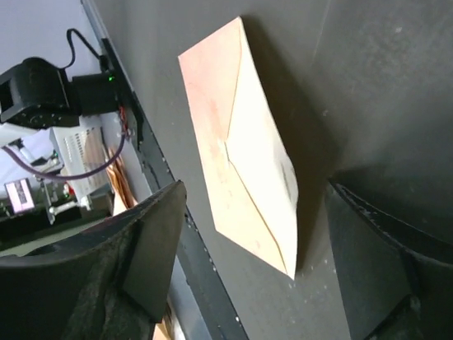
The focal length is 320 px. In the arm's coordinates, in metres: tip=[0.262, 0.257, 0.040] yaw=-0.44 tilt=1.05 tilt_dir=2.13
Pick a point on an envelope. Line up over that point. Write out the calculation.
Envelope: pixel (245, 163)
Going straight down, the gripper lands at: (305, 172)
Gap right in the image ≈ -0.061 m
Gap up in the image ≈ -0.019 m (as if seen from straight overhead; perspective puts the point's pixel above the landing spot)
Image right, in the arm's axes = (cos(yaw), sin(yaw)) = (cos(-0.44), sin(-0.44)) = (0.905, -0.426)
Image up, in the arm's axes = (-sin(yaw), cos(yaw)) = (0.426, 0.905)
Move = gap right · image right + gap up · image up = -0.061 · (0.905, -0.426) + (-0.019) · (0.426, 0.905) = (-0.063, 0.009) m
Target = tip + move = (0.262, 0.257) + (-0.063, 0.009) = (0.199, 0.266) m
Distance to move = √((-0.063)² + 0.009²) = 0.064 m
Lined up before the move (within 0.02 m)? 0.064 ≥ 0.02, so no
